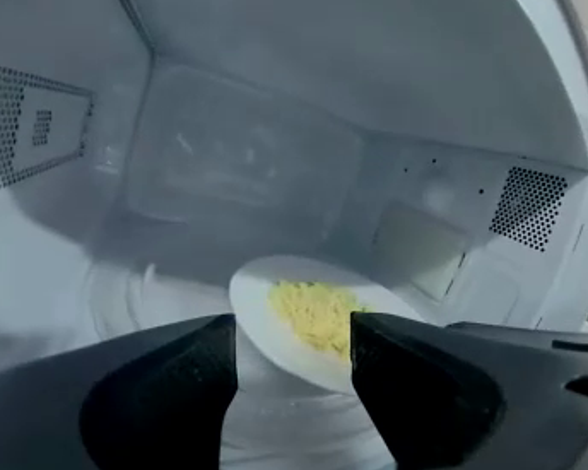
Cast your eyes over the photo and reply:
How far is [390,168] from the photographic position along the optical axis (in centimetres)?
29.2

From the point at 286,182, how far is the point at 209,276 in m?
0.166

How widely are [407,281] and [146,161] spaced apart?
1.000 ft

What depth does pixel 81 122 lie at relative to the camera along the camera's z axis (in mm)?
151

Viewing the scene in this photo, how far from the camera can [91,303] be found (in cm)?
12.7

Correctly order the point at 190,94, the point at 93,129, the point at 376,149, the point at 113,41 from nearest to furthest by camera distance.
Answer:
the point at 113,41 < the point at 93,129 < the point at 190,94 < the point at 376,149

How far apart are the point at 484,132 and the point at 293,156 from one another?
21.4cm

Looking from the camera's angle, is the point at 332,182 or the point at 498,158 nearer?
the point at 498,158

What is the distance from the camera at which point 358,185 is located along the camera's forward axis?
345 millimetres

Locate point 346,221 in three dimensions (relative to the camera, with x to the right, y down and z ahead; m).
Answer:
(0.073, -0.018, 0.360)

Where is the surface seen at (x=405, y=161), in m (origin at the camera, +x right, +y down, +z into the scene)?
(0.129, -0.081, 0.272)

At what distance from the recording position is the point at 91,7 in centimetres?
6.9

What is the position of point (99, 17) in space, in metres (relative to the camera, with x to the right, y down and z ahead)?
(-0.098, -0.102, 0.081)

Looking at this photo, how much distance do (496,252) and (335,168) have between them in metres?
0.220

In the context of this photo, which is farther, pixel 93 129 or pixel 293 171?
pixel 293 171

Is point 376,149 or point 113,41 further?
point 376,149

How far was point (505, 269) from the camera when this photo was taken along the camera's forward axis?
171mm

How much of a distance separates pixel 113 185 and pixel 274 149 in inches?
7.20

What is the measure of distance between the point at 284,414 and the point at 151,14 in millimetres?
237

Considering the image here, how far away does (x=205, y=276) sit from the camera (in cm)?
20.9

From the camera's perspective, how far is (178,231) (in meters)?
0.265

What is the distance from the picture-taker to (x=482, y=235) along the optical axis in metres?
0.190

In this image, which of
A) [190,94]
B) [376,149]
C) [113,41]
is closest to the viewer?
[113,41]
